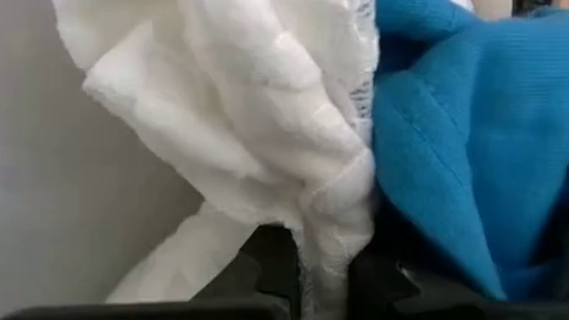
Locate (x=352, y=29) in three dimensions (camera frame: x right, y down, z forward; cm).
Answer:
(1.4, -2.6, 8.0)

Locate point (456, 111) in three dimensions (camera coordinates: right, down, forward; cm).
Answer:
(3.9, -1.1, 9.0)

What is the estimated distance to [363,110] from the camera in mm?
84

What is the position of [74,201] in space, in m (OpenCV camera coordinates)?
(-0.064, 0.013, 0.118)

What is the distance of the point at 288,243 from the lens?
0.263ft

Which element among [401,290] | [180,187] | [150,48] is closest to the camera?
[401,290]

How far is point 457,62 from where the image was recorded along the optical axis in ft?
0.307

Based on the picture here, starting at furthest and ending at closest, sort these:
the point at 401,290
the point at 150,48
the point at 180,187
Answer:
1. the point at 180,187
2. the point at 150,48
3. the point at 401,290

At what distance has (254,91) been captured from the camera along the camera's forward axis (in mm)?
81

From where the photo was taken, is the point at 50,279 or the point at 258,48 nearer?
the point at 258,48

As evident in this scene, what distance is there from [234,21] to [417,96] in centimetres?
4.2

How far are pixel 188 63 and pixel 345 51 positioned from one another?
34 millimetres

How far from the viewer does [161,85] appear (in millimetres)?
86

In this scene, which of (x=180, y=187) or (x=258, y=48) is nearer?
(x=258, y=48)

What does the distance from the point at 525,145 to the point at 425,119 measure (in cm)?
3.7

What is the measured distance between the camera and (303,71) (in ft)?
0.261

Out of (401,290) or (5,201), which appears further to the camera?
(5,201)

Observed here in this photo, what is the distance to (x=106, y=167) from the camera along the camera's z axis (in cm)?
12.5

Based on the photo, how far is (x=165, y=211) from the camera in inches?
5.88

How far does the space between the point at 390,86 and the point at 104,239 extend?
10.2 cm

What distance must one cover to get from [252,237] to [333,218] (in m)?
0.018

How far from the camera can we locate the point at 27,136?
0.103 m

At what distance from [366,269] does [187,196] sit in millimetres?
103
